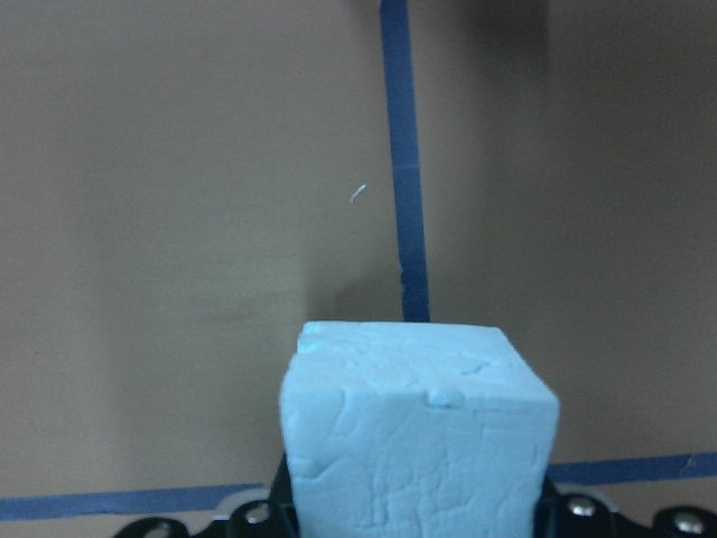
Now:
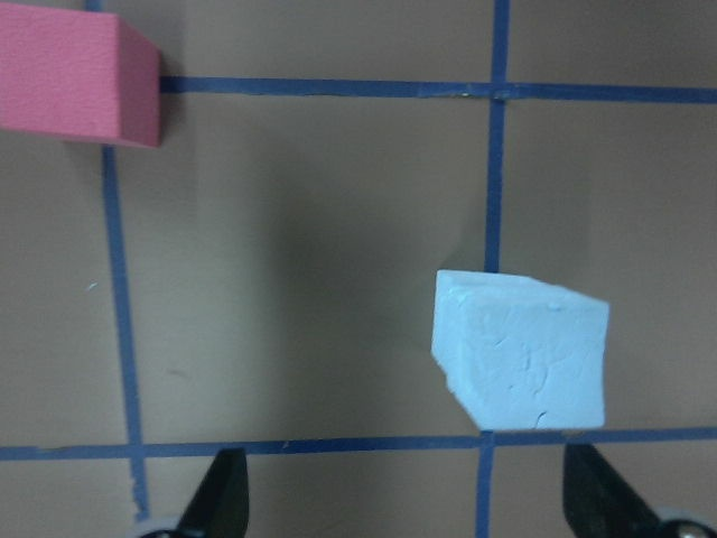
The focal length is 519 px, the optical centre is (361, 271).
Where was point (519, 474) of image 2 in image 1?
out of view
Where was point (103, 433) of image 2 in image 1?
hidden
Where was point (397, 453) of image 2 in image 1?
out of view
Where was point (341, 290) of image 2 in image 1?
out of view
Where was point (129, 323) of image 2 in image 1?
[422, 255]
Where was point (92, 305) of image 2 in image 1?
[359, 227]
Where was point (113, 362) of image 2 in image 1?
hidden
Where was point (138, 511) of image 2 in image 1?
out of view
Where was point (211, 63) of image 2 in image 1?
out of view
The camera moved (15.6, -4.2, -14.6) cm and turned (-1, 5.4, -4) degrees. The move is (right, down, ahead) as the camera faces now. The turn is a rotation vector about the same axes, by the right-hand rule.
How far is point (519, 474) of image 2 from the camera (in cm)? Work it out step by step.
Same point in image 1: out of view, so can't triangulate
Estimated depth ≈ 37.0 cm
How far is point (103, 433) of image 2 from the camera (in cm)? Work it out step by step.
Same point in image 1: hidden, so can't triangulate
Estimated depth ≈ 34.8 cm
